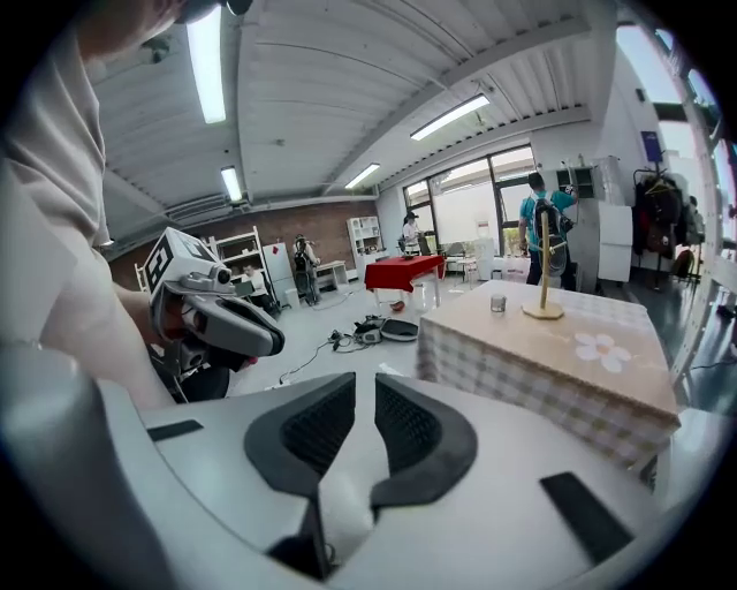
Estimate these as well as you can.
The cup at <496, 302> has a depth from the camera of 2 ft.
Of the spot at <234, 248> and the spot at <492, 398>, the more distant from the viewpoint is the spot at <234, 248>.
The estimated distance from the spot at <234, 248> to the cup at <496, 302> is 16 ft.
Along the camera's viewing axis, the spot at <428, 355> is 2 ft out.
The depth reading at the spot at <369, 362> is 5 ft.
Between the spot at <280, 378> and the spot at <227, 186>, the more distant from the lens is the spot at <227, 186>.
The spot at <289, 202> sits 13 ft from the camera.
